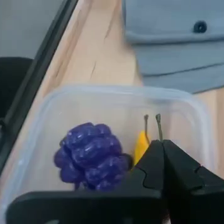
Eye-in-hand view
1. Give me the difference in range between the point at 27,71 and the thin stem near 159,125, the first being farther. Give it in mm. Reply in plain English.
60 millimeters, approximately.
2. i need the depth for the tupperware near 129,93
Give it in mm. Reply in plain English.
Roughly 145 millimeters from the viewpoint.
3. depth of the point at 204,60
Give it in mm. Reply in plain English.
208 millimeters.
4. what is distance of the point at 18,108 to the camera
Give it in mm. Reply in plain English.
Its depth is about 216 millimeters.
5. Which is the far one, the point at 223,125 or the point at 135,173? Reply in plain English.
The more distant is the point at 223,125.
6. In three-dimensional space, how far apart are the thin stem near 159,125 and the tupperware near 129,93, in mm? Reply in plain English.
Around 52 millimeters, point to point.
